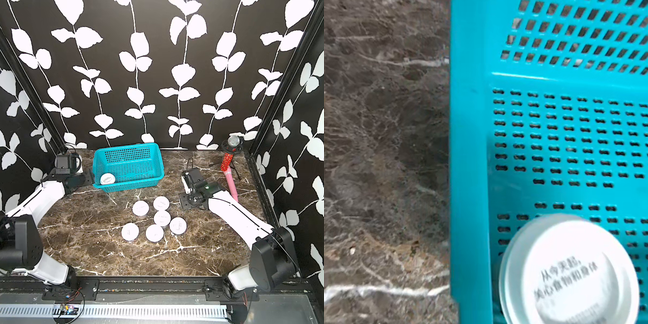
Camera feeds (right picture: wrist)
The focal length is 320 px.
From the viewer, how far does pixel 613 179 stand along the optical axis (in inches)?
11.09

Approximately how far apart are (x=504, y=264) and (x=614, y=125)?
0.598 feet

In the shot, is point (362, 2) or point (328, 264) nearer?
point (328, 264)

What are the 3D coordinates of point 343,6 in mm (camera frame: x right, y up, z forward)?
(-118, 119, 267)

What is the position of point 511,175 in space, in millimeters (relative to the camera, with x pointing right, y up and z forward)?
(19, -11, 259)

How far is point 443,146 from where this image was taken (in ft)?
0.83

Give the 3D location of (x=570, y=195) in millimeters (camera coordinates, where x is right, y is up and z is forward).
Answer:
(66, -26, 266)

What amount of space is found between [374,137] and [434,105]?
54 mm

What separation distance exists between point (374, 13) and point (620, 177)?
241mm

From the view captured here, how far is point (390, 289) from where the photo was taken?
0.21 m

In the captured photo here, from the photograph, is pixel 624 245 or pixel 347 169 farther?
pixel 624 245

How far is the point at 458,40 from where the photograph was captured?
159mm

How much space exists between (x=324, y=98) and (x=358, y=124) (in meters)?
0.03

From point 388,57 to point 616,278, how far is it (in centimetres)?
22.0

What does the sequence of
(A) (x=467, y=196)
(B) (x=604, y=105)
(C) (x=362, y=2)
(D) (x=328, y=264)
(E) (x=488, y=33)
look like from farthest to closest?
1. (B) (x=604, y=105)
2. (C) (x=362, y=2)
3. (E) (x=488, y=33)
4. (D) (x=328, y=264)
5. (A) (x=467, y=196)

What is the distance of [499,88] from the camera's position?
27.9 centimetres

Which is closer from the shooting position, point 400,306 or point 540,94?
point 400,306

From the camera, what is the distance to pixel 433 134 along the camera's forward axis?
25.4cm

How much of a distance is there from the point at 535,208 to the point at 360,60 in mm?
175

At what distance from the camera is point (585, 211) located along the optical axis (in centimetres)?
26.6

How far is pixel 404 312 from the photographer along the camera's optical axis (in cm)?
20.8

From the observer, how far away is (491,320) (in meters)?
0.12

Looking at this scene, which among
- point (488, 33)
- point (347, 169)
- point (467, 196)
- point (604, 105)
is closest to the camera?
point (467, 196)
